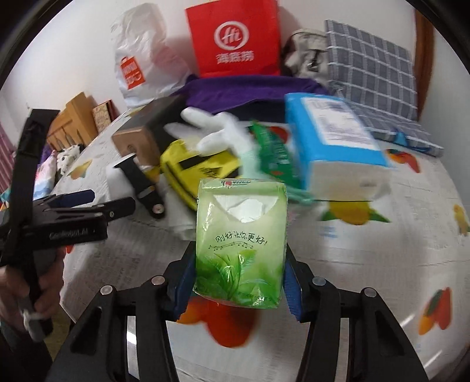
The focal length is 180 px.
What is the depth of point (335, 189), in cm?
15.8
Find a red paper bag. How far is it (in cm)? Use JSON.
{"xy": [245, 45], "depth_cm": 33.2}
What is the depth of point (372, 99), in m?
0.283
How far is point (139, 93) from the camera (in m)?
0.414
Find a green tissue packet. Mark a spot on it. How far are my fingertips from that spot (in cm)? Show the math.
Where the fingertips would meet: at (240, 249), depth ≈ 12.9 cm
Green tissue packet: at (242, 215), depth ≈ 10.2 cm
Ahead = object depth - fingertip depth = 10.2 - 12.9 = -2.7 cm
Right of the fingertips ≈ 0.1 cm
Down from the fingertips ≈ -2.8 cm
Distance = √(ahead² + right² + down²) = √((-2.7)² + 0.1² + (-2.8)²) = 3.9 cm
